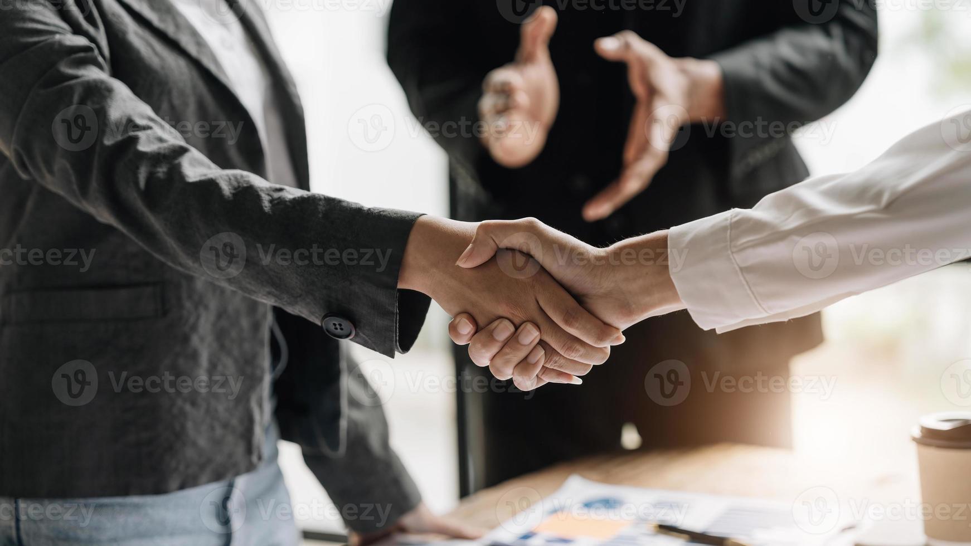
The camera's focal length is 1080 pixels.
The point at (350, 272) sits 87 cm from the camera.
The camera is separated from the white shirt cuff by 90 cm.
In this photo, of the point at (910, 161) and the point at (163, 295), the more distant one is the point at (163, 295).
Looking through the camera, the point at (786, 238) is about 86 cm away.
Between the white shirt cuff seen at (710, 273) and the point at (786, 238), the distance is 7 cm.
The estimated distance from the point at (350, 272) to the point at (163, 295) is 20 cm.
